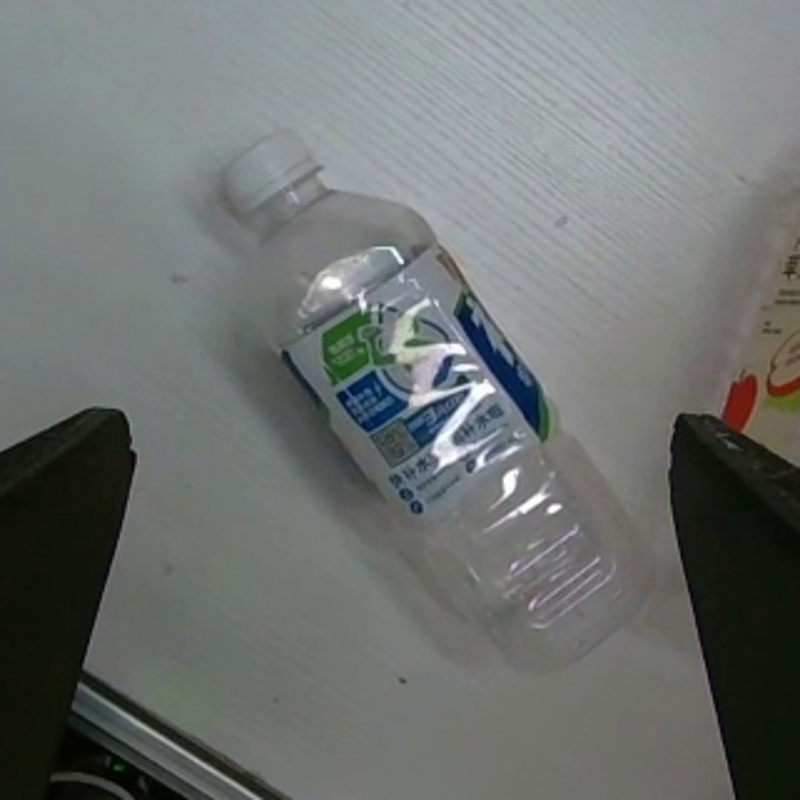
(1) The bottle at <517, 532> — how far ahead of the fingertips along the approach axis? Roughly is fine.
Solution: 6 centimetres.
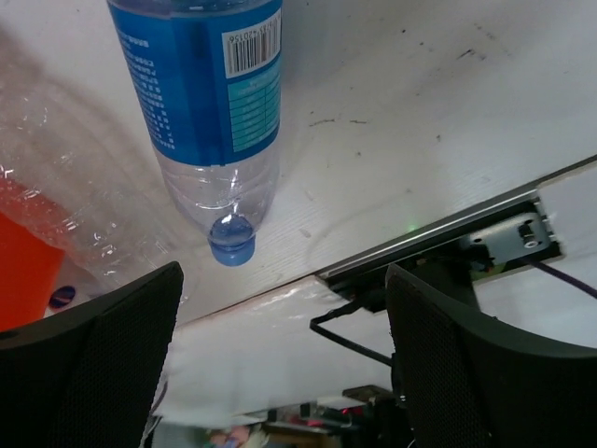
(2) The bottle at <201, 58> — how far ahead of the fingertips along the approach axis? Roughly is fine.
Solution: 4 centimetres.
